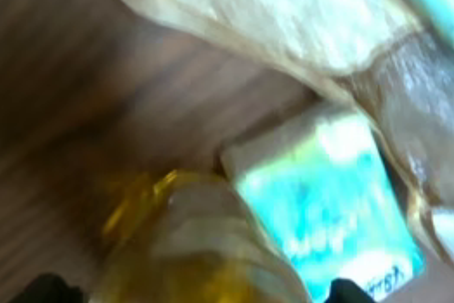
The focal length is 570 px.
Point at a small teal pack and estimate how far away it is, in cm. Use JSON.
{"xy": [307, 174], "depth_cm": 18.4}
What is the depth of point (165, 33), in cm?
19.3
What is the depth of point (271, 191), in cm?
18.5
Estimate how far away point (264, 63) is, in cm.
19.8
